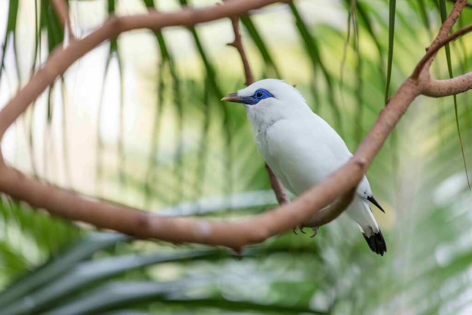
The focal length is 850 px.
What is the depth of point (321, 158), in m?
0.84
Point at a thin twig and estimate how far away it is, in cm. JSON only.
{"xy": [250, 80], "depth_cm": 85.5}
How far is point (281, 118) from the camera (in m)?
0.86
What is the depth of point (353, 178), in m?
0.51
